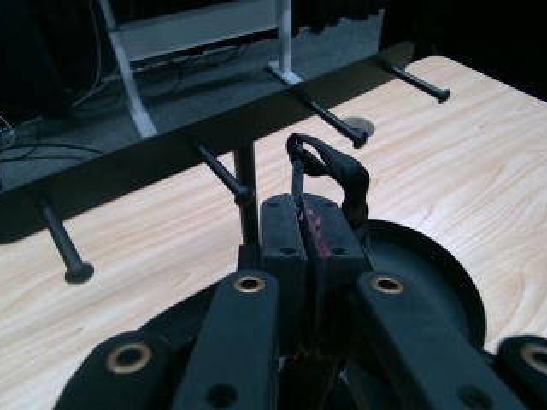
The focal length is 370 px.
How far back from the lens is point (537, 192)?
39.9 centimetres.

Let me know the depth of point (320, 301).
8.0 centimetres.

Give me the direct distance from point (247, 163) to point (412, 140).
32.6 centimetres.

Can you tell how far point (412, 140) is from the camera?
46.2 centimetres.

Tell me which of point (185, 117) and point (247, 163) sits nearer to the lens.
Point (247, 163).

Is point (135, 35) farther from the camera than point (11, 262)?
Yes.

